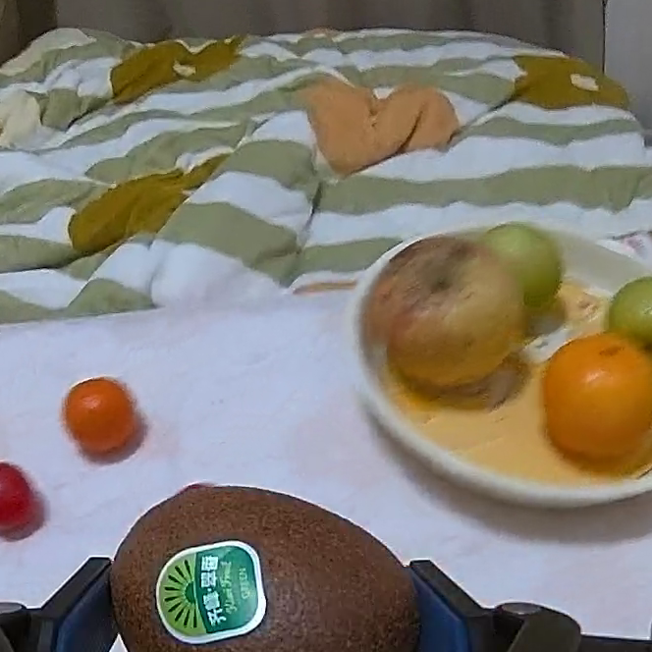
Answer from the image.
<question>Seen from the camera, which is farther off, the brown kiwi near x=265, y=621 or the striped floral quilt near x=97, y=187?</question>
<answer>the striped floral quilt</answer>
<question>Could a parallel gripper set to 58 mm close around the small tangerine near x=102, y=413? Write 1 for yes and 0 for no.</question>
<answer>1</answer>
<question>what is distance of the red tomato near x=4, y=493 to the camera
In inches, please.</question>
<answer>12.7 in</answer>
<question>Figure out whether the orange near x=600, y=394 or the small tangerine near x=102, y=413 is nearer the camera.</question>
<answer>the orange</answer>
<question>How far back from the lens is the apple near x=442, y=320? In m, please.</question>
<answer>0.321 m</answer>
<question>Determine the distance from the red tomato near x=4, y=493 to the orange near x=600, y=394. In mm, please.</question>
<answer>270 mm</answer>
